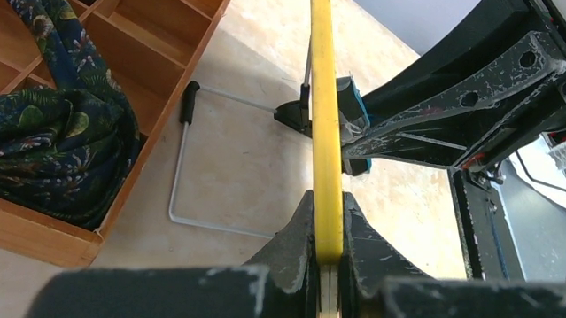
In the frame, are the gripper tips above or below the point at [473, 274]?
Above
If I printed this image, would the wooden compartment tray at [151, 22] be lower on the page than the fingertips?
No
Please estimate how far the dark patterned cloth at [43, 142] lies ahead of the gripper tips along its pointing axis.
5.8 cm
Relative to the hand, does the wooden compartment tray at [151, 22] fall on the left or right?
Left
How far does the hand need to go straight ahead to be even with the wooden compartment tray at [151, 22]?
27.8 cm
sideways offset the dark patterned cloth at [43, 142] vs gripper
Left 15.9 cm
